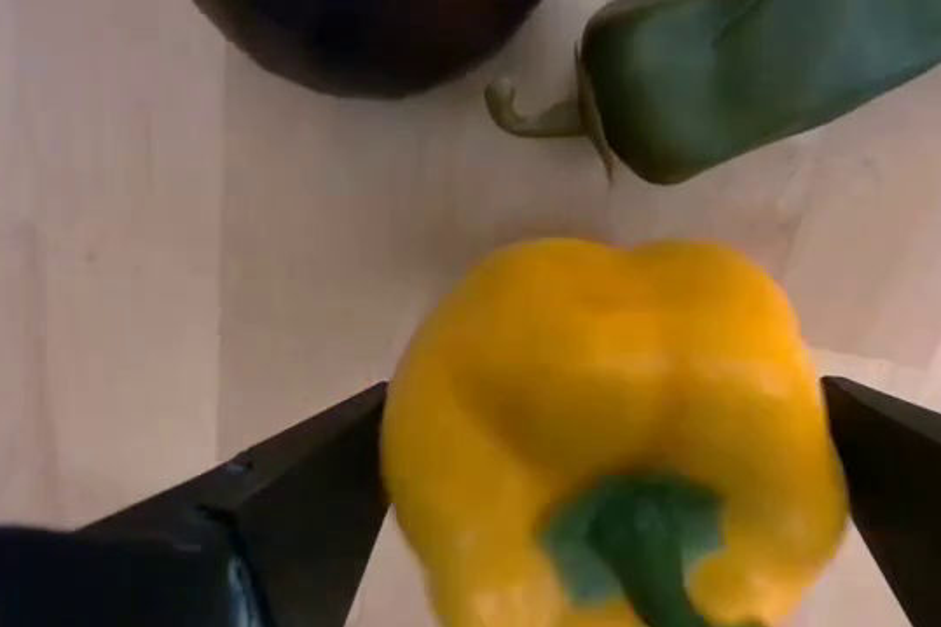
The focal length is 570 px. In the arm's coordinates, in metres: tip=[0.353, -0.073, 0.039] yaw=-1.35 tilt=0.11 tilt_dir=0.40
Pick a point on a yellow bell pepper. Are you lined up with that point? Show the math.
Yellow bell pepper: at (613, 411)
Going straight down, the gripper lands at: (605, 412)
Error right in the image ≈ -0.001 m
Error up in the image ≈ 0.014 m
Image right, in the arm's axes = (cos(yaw), sin(yaw)) = (cos(-1.35), sin(-1.35)) = (0.219, -0.976)
Image up, in the arm's axes = (-sin(yaw), cos(yaw)) = (0.976, 0.219)
Move = error right × image right + error up × image up = -0.001 × (0.219, -0.976) + 0.014 × (0.976, 0.219) = (0.013, 0.004) m
New position = tip + move = (0.353, -0.073) + (0.013, 0.004) = (0.366, -0.069) m
Distance to move = √(0.013² + 0.004²) = 0.014 m
Lined up (within 0.02 m)? 0.014 < 0.02, so yes
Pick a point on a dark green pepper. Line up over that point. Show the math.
Dark green pepper: at (795, 70)
Going straight down, the gripper lands at: (605, 412)
Error right in the image ≈ 0.031 m
Error up in the image ≈ 0.062 m
Image right, in the arm's axes = (cos(yaw), sin(yaw)) = (cos(-1.35), sin(-1.35)) = (0.219, -0.976)
Image up, in the arm's axes = (-sin(yaw), cos(yaw)) = (0.976, 0.219)
Move = error right × image right + error up × image up = 0.031 × (0.219, -0.976) + 0.062 × (0.976, 0.219) = (0.067, -0.017) m
New position = tip + move = (0.353, -0.073) + (0.067, -0.017) = (0.420, -0.090) m
Distance to move = √(0.067² + (-0.017)²) = 0.069 m
Lined up before moving (within 0.02 m)? 0.069 ≥ 0.02, so no
